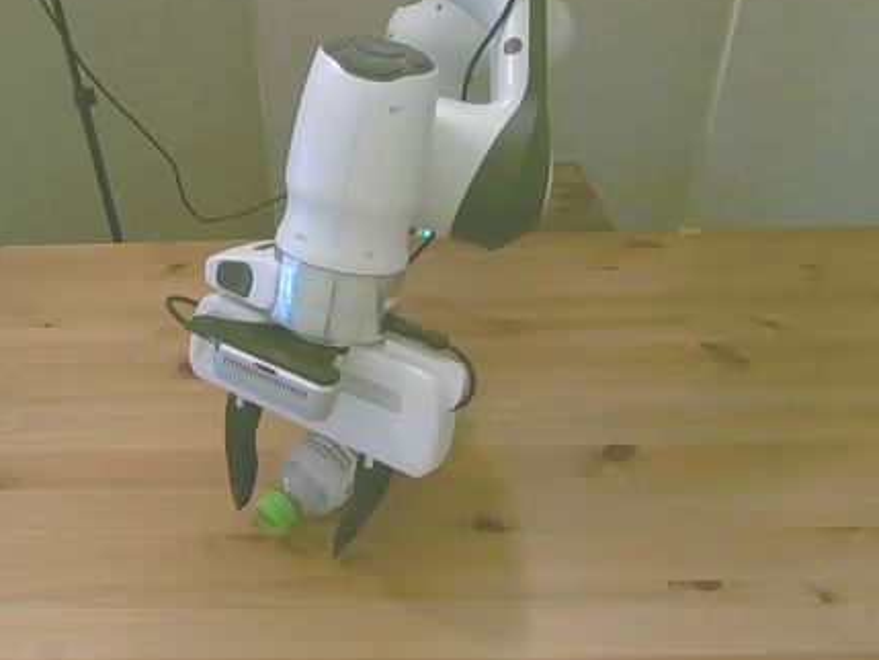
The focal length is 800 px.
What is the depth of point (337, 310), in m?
0.490
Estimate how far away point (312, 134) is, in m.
0.464
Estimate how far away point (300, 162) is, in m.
0.474
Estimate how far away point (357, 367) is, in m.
0.516
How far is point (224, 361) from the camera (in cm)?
57.2
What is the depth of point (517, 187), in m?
0.529
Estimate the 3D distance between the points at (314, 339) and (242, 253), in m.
0.083
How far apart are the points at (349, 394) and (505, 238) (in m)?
0.153
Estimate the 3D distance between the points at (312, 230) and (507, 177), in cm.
14.0
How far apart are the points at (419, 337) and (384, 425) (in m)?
0.062
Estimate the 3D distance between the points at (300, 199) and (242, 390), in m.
0.161
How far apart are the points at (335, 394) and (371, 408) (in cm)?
2.8
